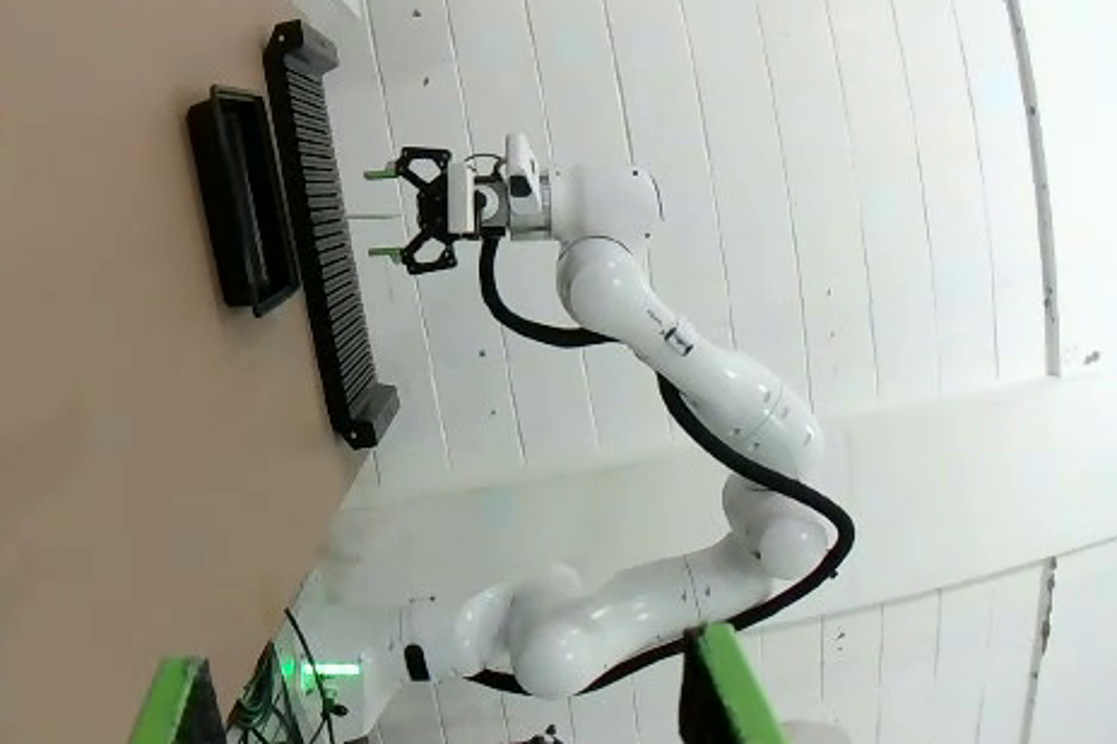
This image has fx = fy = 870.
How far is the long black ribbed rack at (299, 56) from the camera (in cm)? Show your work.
True size ≈ 47.8 cm
Edges: (292, 23), (368, 445)
Size in the image = √((368 - 292)² + (445 - 23)²) = 429 px
Distance from the camera = focal length · true size / size in the image = 870 · 47.8 / 429 = 96.9 cm
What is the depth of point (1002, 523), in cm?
211.2
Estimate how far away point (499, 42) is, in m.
2.028
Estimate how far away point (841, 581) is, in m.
2.181
